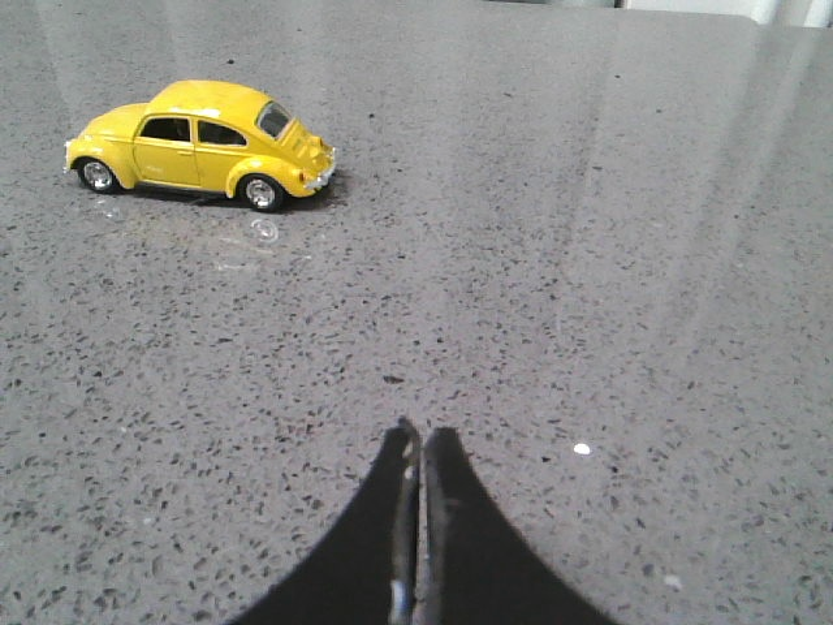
Let me know the length of the yellow beetle.
1) 0.10 metres
2) 0.06 metres
=> 1
How broad is the yellow beetle?
1) 0.02 metres
2) 0.05 metres
=> 2
what is distance of the yellow beetle to the camera
1) 0.25 metres
2) 0.52 metres
=> 1
